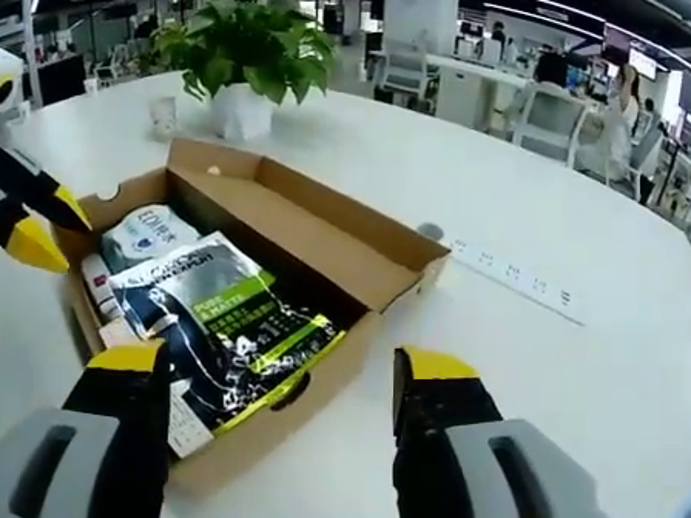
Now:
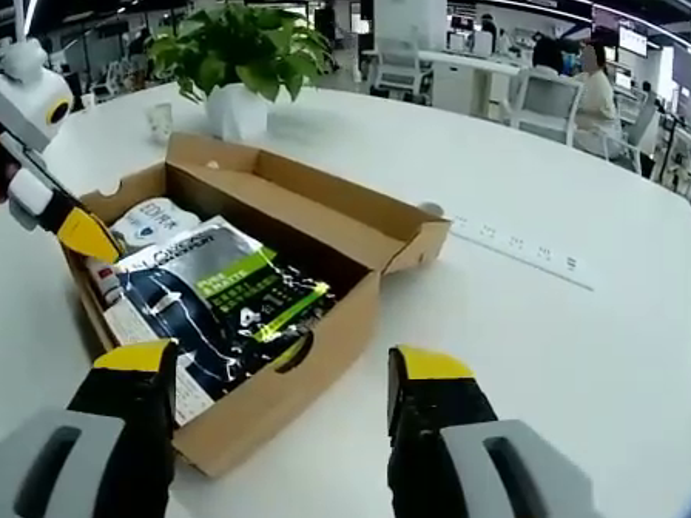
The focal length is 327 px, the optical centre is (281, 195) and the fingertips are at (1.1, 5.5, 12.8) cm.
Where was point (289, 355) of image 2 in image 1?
[284, 390]
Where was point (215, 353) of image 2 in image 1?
[210, 382]
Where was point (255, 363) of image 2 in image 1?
[250, 393]
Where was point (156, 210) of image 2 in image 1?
[154, 219]
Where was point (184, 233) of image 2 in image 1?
[182, 248]
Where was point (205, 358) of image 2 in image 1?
[201, 386]
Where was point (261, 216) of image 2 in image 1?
[261, 238]
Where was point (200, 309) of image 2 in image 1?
[196, 334]
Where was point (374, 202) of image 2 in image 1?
[375, 223]
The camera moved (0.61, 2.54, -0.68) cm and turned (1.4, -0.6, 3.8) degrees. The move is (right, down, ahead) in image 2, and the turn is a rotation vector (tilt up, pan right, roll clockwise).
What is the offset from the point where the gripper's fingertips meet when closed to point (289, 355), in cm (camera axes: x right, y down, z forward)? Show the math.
In image 1: (284, 390)
Lens distortion: too large to triangulate
Depth by eye: about 15.5 cm
Right of the camera: about 0.4 cm
Down from the camera: about 8.3 cm
Offset = (right, down, depth) - fingertips = (0.4, 8.3, 15.5) - (1.1, 5.5, 12.8) = (-0.7, 2.8, 2.7) cm
Between the fingers? no
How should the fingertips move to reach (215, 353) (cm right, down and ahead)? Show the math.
In image 1: (210, 382)
Lens distortion: too large to triangulate
Depth by eye: about 17.3 cm
Right of the camera: about -3.9 cm
Down from the camera: about 9.3 cm
Offset = (right, down, depth) - fingertips = (-3.9, 9.3, 17.3) - (1.1, 5.5, 12.8) = (-5.0, 3.8, 4.5) cm
Between the fingers? no
